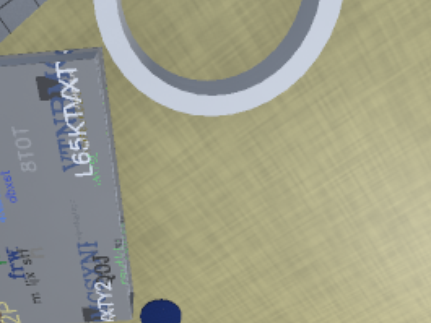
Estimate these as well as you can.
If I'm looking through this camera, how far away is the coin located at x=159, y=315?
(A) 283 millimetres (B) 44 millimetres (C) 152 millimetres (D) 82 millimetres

(A) 283 millimetres

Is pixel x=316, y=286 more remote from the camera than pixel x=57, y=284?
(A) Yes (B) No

(A) Yes

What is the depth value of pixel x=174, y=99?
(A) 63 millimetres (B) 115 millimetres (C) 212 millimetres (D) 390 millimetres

(C) 212 millimetres

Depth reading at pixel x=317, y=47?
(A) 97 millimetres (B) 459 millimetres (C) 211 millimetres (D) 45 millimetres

(C) 211 millimetres

